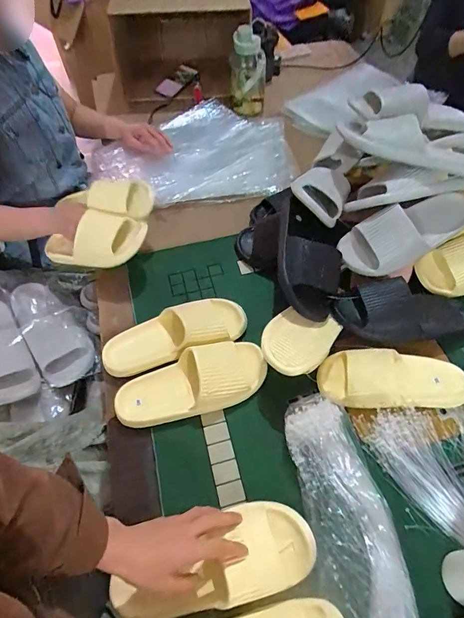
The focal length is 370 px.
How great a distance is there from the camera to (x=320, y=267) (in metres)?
0.73

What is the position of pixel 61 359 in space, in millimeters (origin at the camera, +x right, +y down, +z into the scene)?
(-356, 106, 781)

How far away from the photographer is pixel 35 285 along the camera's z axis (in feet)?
2.85

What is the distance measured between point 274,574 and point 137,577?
7.82 inches

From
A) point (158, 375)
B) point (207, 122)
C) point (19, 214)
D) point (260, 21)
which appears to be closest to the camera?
point (158, 375)

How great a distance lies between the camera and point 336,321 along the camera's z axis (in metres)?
0.67

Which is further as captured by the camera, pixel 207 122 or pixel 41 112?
pixel 207 122

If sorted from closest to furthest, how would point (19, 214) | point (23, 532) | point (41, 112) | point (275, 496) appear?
point (23, 532)
point (275, 496)
point (19, 214)
point (41, 112)

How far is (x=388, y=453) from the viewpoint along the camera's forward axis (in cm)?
58.6

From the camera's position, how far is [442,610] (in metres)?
0.49

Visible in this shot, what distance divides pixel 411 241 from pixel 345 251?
12.1 cm

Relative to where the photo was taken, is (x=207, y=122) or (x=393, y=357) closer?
(x=393, y=357)

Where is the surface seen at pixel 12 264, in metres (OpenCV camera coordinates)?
(-0.586, -0.119, 1.000)

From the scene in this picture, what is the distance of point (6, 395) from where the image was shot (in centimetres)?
71.8

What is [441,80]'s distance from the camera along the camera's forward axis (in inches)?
47.24

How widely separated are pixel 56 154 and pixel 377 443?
986 mm

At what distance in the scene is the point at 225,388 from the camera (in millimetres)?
621

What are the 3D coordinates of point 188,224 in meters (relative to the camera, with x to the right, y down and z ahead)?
(-0.117, -0.231, 1.018)

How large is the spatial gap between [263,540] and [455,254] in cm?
63.0

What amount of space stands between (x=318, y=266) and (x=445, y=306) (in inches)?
9.91

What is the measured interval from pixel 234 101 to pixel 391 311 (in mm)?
855

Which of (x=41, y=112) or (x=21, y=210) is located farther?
(x=41, y=112)

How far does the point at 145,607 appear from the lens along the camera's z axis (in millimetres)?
477
